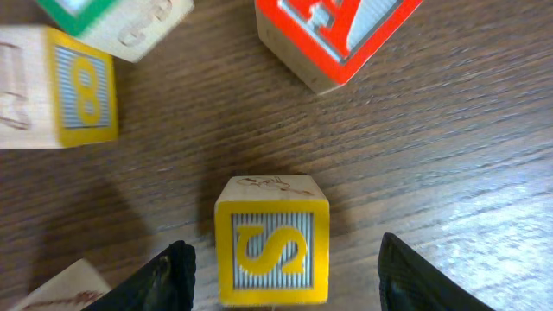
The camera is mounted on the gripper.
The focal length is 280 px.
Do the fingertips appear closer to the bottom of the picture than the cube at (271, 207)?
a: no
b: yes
b
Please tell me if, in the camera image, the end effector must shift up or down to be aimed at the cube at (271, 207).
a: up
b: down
a
